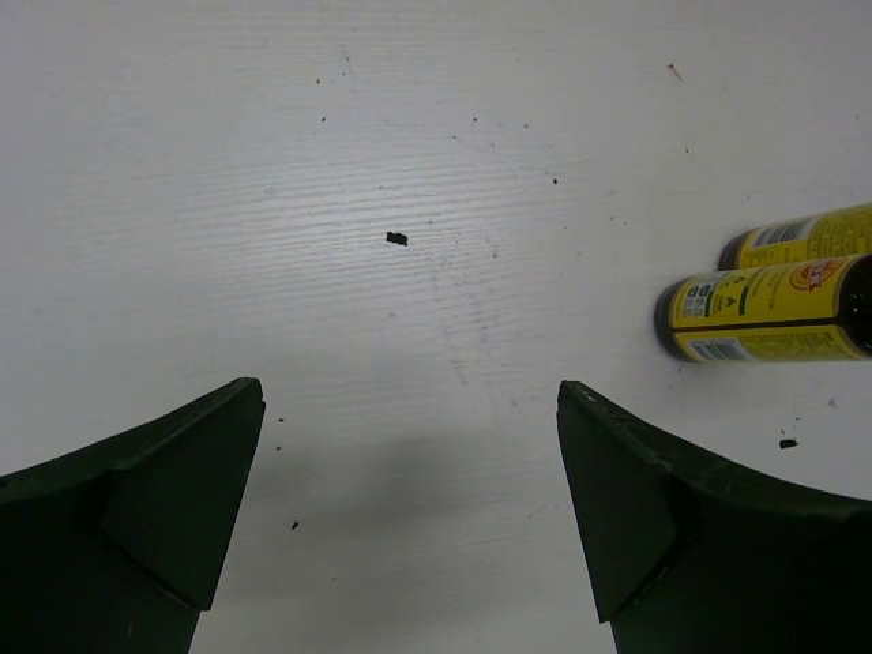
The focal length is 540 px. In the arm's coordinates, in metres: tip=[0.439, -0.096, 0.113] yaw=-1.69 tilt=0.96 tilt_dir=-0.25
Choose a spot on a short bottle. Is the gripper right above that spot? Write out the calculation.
Short bottle: at (807, 309)
Where the gripper would land: (374, 381)
Error right in the image ≈ 0.144 m
Error up in the image ≈ 0.027 m
Image right, in the arm's axes = (cos(yaw), sin(yaw)) = (cos(-1.69), sin(-1.69)) = (-0.119, -0.993)
Image up, in the arm's axes = (-sin(yaw), cos(yaw)) = (0.993, -0.119)
Move = error right * image right + error up * image up = 0.144 * (-0.119, -0.993) + 0.027 * (0.993, -0.119) = (0.010, -0.146) m
New position = tip + move = (0.439, -0.096) + (0.010, -0.146) = (0.449, -0.242) m
Length of the move = sqrt(0.010^2 + (-0.146)^2) = 0.146 m
Lined up (within 0.02 m)? 0.146 >= 0.02, so no
